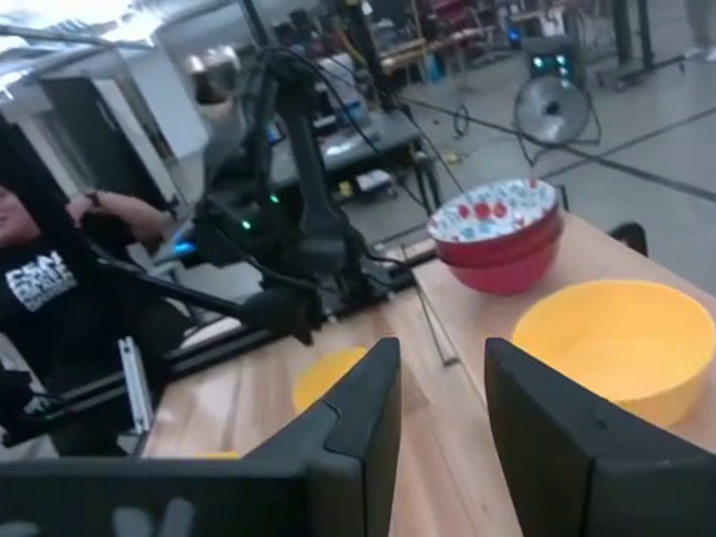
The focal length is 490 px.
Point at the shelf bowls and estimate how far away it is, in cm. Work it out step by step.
Position in the image: (497, 237)
Edges: (435, 250), (561, 227)
Size in pixels = sqrt((561 - 435)^2 + (250 - 227)^2) = 128 px
Real size ≈ 11.0 cm
Distance from the camera = focal length * real size / size in pixels = 490 * 11.0 / 128 = 42.1 cm
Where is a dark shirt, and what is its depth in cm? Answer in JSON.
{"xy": [27, 299], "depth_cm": 82.9}
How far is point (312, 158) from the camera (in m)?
0.699
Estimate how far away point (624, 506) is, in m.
0.053
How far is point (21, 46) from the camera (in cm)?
400.1
